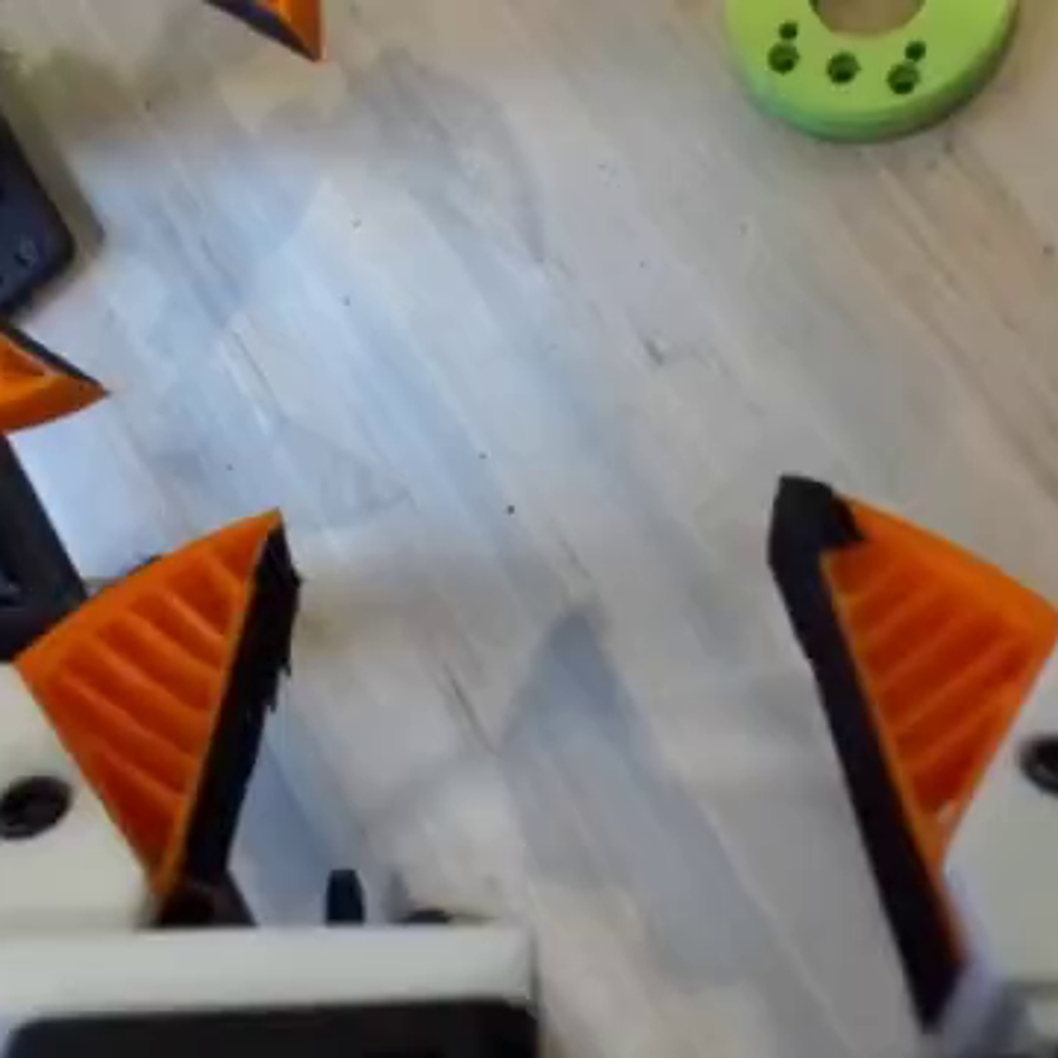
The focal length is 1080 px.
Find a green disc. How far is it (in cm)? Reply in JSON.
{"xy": [868, 60], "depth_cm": 34.6}
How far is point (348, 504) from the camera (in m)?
0.408
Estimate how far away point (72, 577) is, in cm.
45.0
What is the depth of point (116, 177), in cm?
45.5
